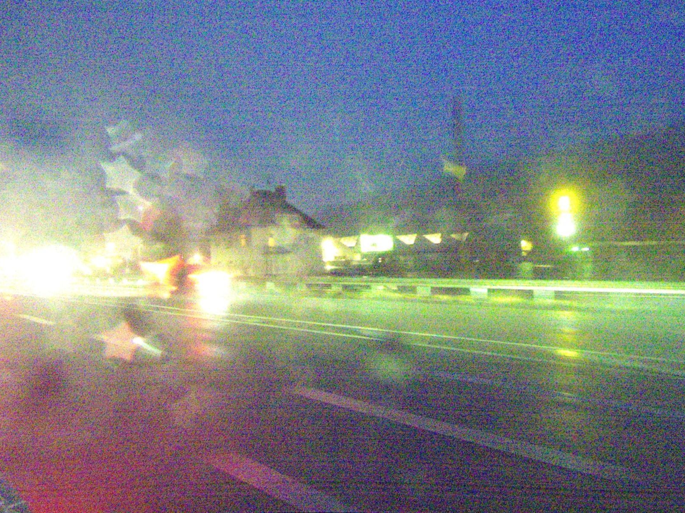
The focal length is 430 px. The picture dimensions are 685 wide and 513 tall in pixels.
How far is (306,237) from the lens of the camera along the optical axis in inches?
2575

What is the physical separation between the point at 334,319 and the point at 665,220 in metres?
40.6

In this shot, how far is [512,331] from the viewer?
8.71 meters

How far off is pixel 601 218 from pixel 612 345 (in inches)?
1568

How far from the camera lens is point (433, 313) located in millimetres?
11506

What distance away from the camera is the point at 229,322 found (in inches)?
421

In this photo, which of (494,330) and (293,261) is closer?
(494,330)

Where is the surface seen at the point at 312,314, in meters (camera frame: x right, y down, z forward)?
(-0.84, 1.57, 11.90)

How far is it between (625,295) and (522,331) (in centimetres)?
560

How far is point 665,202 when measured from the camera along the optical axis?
78458 mm

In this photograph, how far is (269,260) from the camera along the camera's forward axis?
5842cm

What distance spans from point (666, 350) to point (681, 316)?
19.7ft

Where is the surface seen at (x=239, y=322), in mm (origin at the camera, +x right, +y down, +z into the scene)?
(-2614, 1613, 10670)

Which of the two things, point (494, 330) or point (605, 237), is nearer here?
point (494, 330)

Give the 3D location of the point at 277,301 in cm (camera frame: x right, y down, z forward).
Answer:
(-247, 166, 1611)

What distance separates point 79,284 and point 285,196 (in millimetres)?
39658

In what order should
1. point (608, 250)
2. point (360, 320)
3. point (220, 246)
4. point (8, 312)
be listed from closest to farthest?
point (360, 320), point (8, 312), point (608, 250), point (220, 246)

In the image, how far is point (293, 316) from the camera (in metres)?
11.6

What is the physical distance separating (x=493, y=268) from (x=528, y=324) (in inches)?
1456

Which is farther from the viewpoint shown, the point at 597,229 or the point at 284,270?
the point at 284,270

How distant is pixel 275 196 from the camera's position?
67218mm

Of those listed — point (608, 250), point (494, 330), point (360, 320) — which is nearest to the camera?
point (494, 330)

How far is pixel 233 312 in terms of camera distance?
12693 mm
